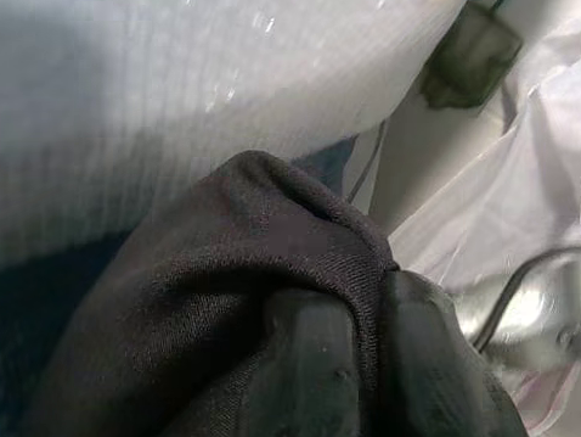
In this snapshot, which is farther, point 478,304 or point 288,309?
point 478,304

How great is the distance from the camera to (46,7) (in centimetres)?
14.5

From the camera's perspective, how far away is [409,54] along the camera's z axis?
34.6 cm

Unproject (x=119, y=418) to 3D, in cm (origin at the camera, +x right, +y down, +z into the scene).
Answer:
(-3.5, 4.1, 10.1)

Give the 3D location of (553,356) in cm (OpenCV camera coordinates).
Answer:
(14.0, 7.3, 25.3)

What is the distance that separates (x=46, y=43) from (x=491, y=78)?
0.585 metres

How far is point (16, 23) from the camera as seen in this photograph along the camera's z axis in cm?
14.3

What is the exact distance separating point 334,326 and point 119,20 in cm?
13.5

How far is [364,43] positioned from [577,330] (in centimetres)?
19.2

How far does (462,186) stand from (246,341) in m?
0.528

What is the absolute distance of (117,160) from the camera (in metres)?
0.207

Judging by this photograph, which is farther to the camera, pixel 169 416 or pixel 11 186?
pixel 11 186

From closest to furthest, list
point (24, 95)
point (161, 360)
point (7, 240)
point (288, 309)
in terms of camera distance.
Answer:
point (288, 309) → point (161, 360) → point (24, 95) → point (7, 240)

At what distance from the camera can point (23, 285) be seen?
0.228 metres

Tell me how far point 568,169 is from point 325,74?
299 millimetres

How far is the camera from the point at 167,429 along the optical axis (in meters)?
0.102

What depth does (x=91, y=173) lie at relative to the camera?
20.4cm

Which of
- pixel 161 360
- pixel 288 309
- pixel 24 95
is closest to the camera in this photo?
pixel 288 309

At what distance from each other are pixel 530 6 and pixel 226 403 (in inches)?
23.37

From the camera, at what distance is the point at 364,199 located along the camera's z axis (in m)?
0.450

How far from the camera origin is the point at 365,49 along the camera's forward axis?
28.6 centimetres

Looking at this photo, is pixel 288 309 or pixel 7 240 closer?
pixel 288 309

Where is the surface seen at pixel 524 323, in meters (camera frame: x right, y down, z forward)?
(0.124, 0.056, 0.255)
